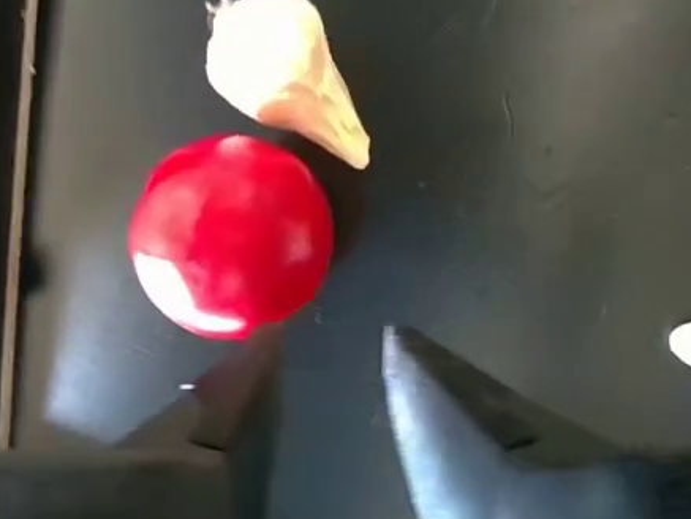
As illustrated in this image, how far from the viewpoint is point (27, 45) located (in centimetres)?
20.3

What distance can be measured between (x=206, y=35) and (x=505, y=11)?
104 millimetres

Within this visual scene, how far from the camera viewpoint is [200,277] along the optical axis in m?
0.136

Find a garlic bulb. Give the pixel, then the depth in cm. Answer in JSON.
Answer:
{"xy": [288, 75], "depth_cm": 15.1}

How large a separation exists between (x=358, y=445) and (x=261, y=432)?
13.6 cm

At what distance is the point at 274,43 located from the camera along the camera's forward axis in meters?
0.148

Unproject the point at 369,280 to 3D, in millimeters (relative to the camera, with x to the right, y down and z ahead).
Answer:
(8, 8, 188)

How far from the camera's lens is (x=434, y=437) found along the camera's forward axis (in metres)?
0.080

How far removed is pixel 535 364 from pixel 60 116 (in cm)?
21.1

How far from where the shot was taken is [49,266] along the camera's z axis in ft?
0.729

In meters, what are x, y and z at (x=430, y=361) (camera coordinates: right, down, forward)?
(0.014, 0.017, 0.086)

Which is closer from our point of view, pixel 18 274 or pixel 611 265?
pixel 611 265

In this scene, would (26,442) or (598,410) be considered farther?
(26,442)

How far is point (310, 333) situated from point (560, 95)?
0.116m

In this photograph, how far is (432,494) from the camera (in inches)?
3.22

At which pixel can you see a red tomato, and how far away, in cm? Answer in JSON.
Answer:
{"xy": [231, 236], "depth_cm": 13.7}

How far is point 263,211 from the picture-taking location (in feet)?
0.462

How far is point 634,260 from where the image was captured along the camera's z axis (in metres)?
0.168
